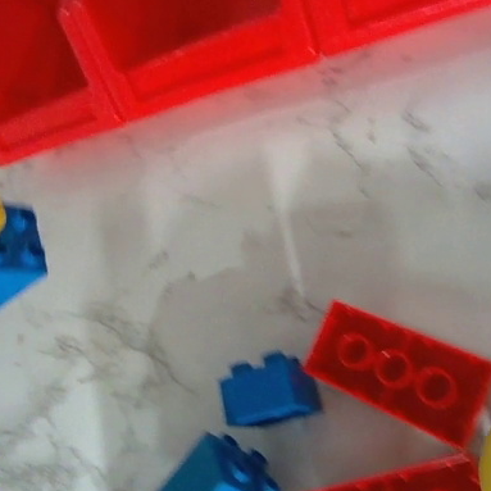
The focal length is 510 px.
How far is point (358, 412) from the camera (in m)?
0.209
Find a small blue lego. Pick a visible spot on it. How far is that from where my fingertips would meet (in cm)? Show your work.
Where the fingertips would meet: at (233, 450), depth ~ 9.3 cm
Small blue lego: at (268, 390), depth ~ 19.8 cm
Ahead = object depth - fingertip depth = 19.8 - 9.3 = 10.5 cm
Right of the fingertips ~ 1.4 cm
Down from the fingertips ~ 1.7 cm
Distance = sqrt(ahead**2 + right**2 + down**2) = sqrt(10.5**2 + 1.4**2 + 1.7**2) = 10.7 cm
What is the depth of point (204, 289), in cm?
26.7
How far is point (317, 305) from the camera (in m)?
0.232
